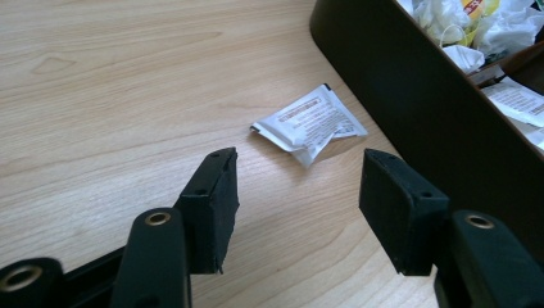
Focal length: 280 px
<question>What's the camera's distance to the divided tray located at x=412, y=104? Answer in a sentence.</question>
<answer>The distance between the lens and the divided tray located at x=412, y=104 is 6.2 in.</answer>
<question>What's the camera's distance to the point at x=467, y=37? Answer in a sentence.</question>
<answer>The distance between the lens and the point at x=467, y=37 is 6.6 in.</answer>
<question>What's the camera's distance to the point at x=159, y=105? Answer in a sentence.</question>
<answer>The distance between the lens and the point at x=159, y=105 is 6.3 in.</answer>
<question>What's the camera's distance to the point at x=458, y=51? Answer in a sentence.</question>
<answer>The distance between the lens and the point at x=458, y=51 is 5.8 in.</answer>
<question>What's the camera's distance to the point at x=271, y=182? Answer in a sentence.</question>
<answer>The distance between the lens and the point at x=271, y=182 is 6.1 in.</answer>
